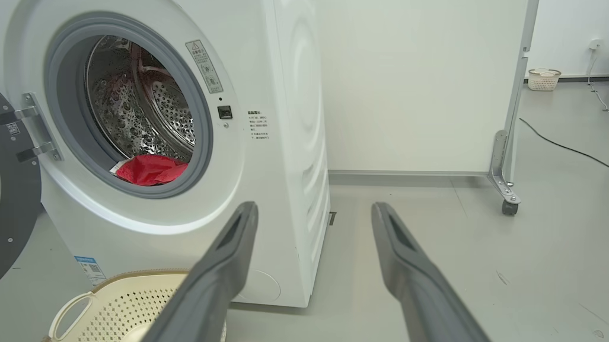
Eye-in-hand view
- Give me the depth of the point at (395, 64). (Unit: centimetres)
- Approx. 96.6 cm
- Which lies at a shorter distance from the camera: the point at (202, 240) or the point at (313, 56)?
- The point at (202, 240)
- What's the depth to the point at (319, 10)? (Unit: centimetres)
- Approx. 93.8 cm
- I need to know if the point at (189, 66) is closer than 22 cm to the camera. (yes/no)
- No
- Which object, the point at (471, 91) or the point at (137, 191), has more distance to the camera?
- The point at (471, 91)
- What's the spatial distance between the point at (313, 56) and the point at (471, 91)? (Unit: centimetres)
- Approx. 54.6 cm
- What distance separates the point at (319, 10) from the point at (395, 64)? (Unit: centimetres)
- Approx. 28.4 cm
